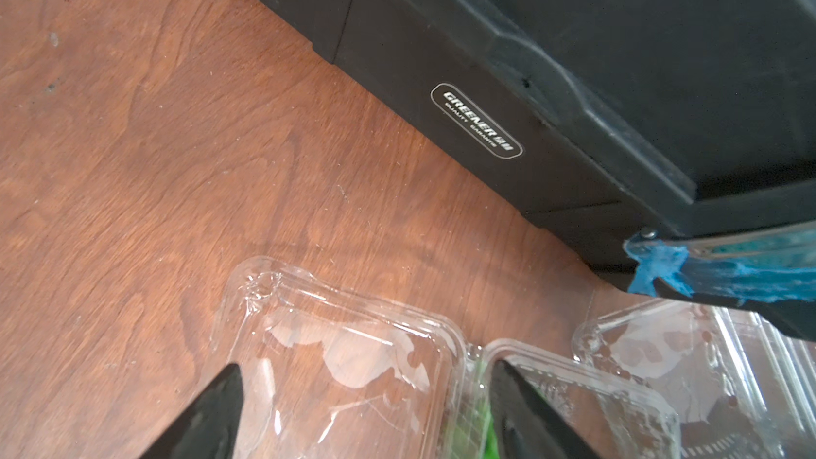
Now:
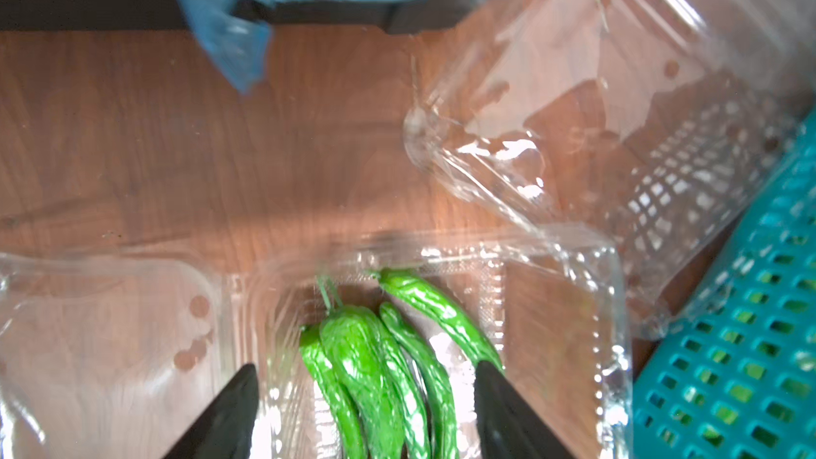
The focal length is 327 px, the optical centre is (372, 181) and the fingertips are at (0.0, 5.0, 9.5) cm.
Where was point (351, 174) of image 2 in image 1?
[538, 331]
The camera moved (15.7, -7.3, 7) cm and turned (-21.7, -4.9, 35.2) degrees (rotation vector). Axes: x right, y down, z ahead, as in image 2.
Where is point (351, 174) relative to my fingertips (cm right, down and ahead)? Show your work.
Same point in image 1: (538, 331)
Lens distortion: small
Corrected for the turn = (538, 331) rotated by (21.7, 4.9, -35.2) degrees = (588, 79)
Disparity in x = 588 - 351 = 237 px
Pixels from centre = 588 - 372 = 216 px
Depth = (focal length * move right - pixels from centre * move ahead) / disparity = (327 * 15.7 - 216 * 7) / 237 = (5133.9 - 1512) / 237 = 3621.9 / 237 = 15.3 cm
Right of the camera = (x - centre x) * depth / focal length = (351 - 372) * 15.3 / 327 = -1.0 cm
Down from the camera = (y - centre y) * depth / focal length = (174 - 181) * 15.3 / 327 = -0.3 cm
Offset = (right, down, depth) - fingertips = (-1.0, -0.3, 15.3) - (0.0, 5.0, 9.5) = (-1.0, -5.3, 5.8) cm
Between the fingers? no
